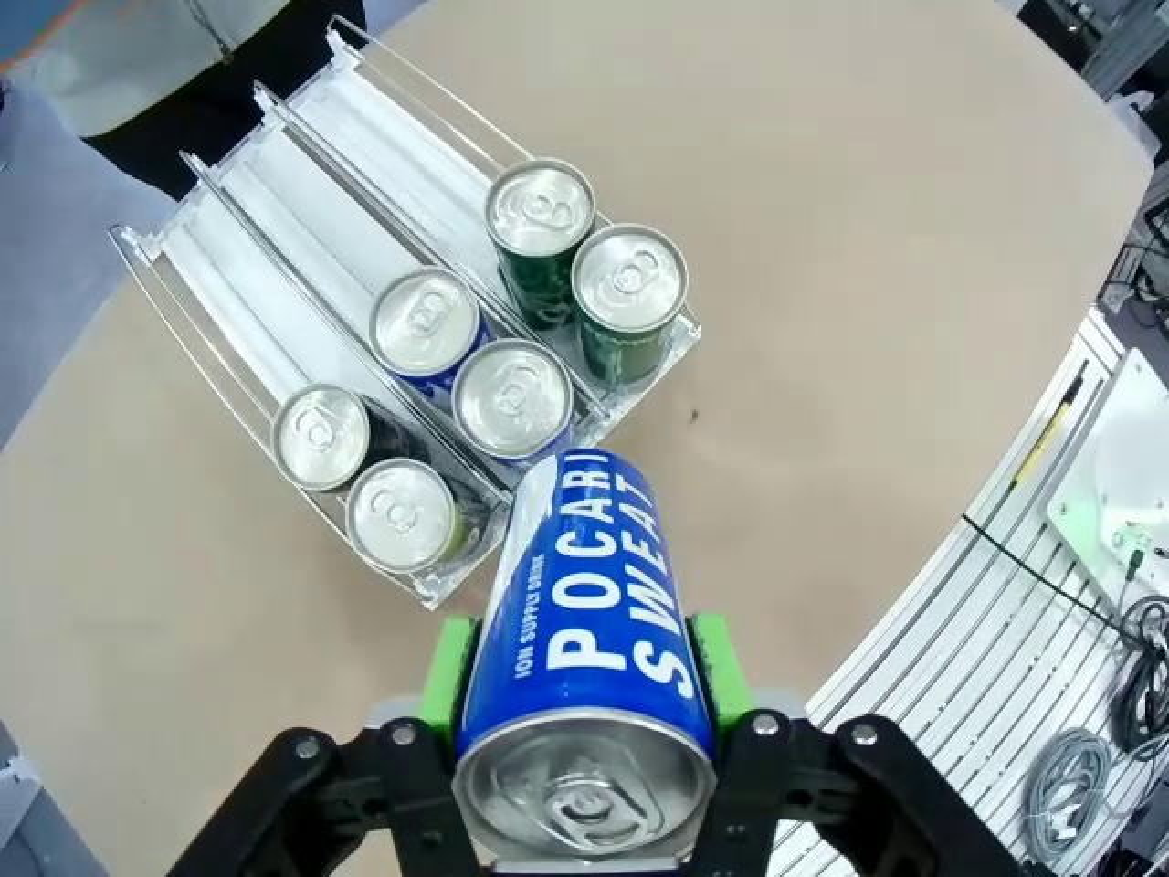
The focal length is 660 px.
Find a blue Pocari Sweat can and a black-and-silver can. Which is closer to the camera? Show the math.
Blue Pocari Sweat can: at (587, 731), depth ≈ 9.9 cm
Black-and-silver can: at (331, 433), depth ≈ 29.3 cm
Comparison: 9.9 < 29.3
Closer to the camera: blue Pocari Sweat can
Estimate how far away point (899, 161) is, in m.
0.447
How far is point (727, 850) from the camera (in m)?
0.077
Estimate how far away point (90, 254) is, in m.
1.390
